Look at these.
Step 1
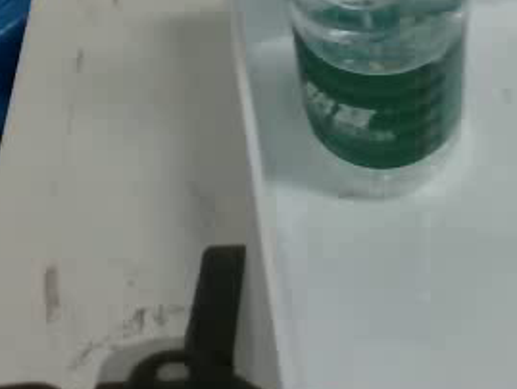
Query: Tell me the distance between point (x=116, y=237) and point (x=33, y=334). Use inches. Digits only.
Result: 1.9
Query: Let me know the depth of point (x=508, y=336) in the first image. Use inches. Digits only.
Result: 16.5
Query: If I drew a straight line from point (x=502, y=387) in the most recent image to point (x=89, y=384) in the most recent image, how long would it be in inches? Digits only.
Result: 5.9
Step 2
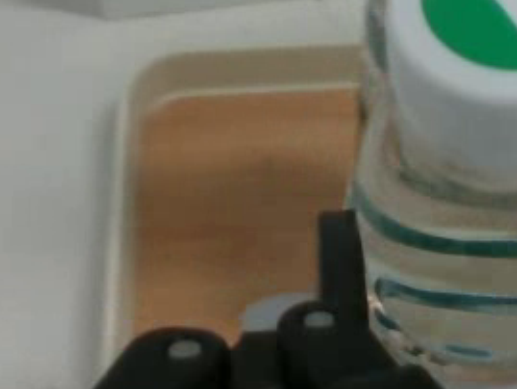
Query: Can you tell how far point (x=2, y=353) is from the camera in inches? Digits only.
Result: 13.9
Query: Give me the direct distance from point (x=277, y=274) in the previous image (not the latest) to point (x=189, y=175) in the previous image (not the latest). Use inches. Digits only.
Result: 4.1
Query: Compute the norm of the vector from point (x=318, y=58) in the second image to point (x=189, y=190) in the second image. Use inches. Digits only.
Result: 2.5
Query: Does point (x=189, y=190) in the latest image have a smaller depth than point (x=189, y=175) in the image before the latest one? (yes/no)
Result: Yes.
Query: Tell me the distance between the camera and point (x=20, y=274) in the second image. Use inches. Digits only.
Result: 14.4
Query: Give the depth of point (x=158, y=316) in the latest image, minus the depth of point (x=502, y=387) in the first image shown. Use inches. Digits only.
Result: -2.3
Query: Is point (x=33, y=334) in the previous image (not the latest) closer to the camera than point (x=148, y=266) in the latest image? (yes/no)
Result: No.
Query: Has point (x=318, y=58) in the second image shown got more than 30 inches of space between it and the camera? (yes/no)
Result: No.
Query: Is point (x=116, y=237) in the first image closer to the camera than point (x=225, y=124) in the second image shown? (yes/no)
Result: No.
